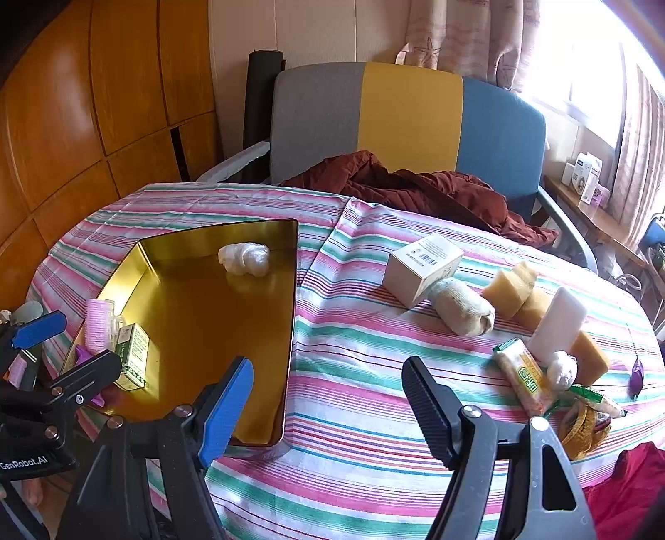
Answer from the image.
1. is there a white wad here
(Y/N)
Y.
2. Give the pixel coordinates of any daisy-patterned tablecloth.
I can't spot any daisy-patterned tablecloth.
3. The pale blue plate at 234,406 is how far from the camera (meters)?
There isn't a pale blue plate in this view.
4. Please tell me the depth of the desk at 353,449 as seen from the camera. Give it in meters.
The camera is 0.182 m from the desk at 353,449.
5. Give a pixel on a green box, and its distance along the optical axis in meters.
134,357, 0.207 m
6. Find a white carton and give the pixel.
422,266
